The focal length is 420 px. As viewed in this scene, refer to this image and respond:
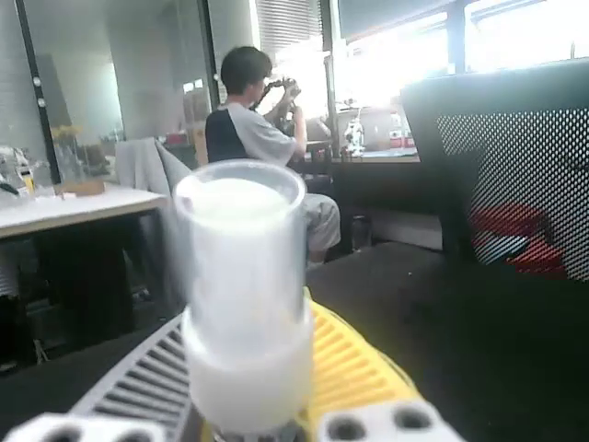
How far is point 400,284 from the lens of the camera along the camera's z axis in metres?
0.474

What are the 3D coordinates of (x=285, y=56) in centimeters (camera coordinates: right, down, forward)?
(1.6, -109.3, 286.3)

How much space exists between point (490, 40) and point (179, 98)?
5.905 ft

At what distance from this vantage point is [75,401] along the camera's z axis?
0.306m

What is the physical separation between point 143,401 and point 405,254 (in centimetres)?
53.0

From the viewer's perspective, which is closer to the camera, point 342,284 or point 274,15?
point 342,284

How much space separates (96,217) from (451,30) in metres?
1.893

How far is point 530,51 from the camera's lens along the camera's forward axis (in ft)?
5.939

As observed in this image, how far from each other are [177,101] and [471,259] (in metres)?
2.491

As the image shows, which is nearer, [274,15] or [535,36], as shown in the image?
[535,36]

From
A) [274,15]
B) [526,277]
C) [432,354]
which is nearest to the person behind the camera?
[432,354]

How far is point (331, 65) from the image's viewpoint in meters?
2.634

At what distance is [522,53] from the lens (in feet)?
6.041

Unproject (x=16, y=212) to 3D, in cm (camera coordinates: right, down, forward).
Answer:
(-76.2, -1.3, 119.7)

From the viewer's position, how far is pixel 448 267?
51.6 centimetres

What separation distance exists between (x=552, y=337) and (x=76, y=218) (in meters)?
1.086

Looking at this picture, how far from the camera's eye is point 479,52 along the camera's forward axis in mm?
1995

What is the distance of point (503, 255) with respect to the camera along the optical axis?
0.487 m

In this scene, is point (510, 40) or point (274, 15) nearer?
point (510, 40)

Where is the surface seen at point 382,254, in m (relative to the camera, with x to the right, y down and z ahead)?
(0.138, 0.052, 0.582)

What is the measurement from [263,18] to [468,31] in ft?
4.499

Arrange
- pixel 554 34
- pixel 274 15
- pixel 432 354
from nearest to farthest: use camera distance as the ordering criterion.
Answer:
pixel 432 354 → pixel 554 34 → pixel 274 15

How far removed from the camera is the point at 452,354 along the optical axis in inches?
13.11
